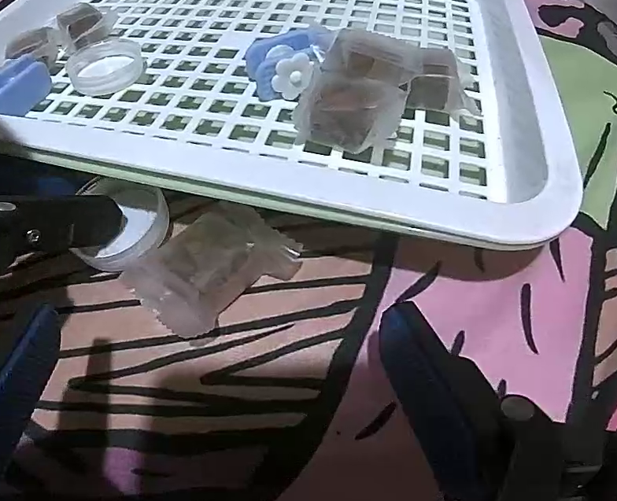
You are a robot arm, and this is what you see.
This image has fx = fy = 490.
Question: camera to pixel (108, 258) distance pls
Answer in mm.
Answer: Roughly 159 mm

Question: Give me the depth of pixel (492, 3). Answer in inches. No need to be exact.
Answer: Roughly 10 in

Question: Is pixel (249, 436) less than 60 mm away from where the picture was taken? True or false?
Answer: False

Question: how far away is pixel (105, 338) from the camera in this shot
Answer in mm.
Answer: Roughly 148 mm

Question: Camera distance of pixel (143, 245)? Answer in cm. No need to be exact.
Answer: Roughly 16 cm

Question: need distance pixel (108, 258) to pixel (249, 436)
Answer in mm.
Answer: Roughly 78 mm

